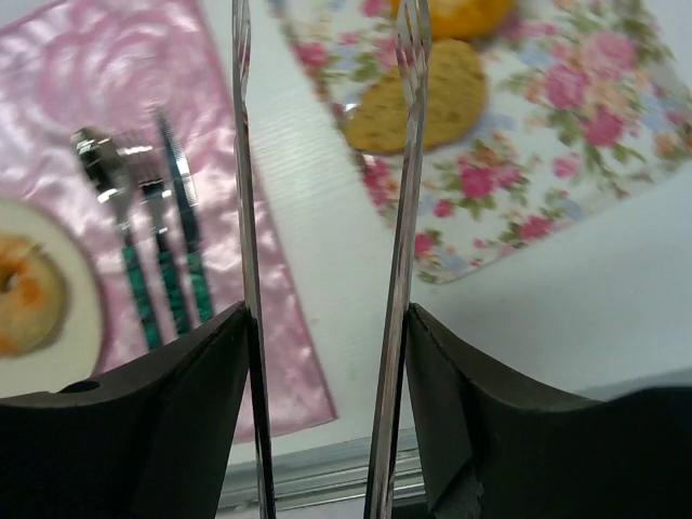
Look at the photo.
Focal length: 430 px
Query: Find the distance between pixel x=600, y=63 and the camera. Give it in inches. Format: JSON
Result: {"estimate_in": 11.2}
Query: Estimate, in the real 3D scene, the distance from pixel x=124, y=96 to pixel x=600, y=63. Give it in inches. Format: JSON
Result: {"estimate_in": 14.0}
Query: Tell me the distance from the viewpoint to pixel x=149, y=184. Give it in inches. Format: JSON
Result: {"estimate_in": 13.5}
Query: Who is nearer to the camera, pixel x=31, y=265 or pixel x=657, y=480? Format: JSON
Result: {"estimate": "pixel x=657, y=480"}
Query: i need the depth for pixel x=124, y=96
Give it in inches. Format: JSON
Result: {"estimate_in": 13.2}
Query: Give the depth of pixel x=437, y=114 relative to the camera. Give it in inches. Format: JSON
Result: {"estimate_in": 11.3}
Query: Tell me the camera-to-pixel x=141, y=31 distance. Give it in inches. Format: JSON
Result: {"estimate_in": 12.8}
